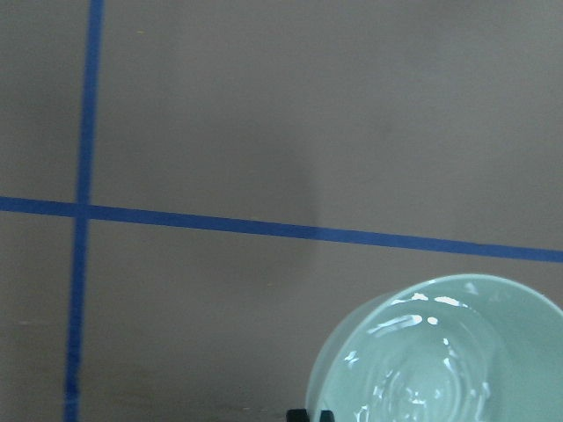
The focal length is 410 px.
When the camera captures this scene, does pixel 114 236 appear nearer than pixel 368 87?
Yes

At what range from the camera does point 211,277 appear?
12.22 inches

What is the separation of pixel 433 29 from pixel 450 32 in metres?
0.015

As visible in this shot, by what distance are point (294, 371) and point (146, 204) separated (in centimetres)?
17.1

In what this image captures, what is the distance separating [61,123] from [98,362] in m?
0.178

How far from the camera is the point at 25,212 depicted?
0.971ft

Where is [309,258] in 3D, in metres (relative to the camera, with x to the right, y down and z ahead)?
(0.021, 0.035, 0.318)

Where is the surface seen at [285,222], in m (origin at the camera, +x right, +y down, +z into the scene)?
(0.003, 0.008, 0.316)

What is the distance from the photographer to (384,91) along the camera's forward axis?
324 millimetres

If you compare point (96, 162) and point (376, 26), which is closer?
point (96, 162)

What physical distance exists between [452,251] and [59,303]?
0.304 m

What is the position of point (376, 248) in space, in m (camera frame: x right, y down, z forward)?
(0.075, 0.028, 0.323)

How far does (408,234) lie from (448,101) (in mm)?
112

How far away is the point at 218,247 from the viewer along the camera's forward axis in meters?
0.311

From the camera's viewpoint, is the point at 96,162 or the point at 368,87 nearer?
the point at 96,162

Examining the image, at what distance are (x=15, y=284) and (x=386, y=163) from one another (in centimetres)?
29.3

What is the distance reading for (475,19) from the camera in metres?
0.333

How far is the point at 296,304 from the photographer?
317 mm

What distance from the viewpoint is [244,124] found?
1.026 ft

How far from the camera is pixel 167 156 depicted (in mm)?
307

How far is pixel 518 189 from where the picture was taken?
0.336 meters
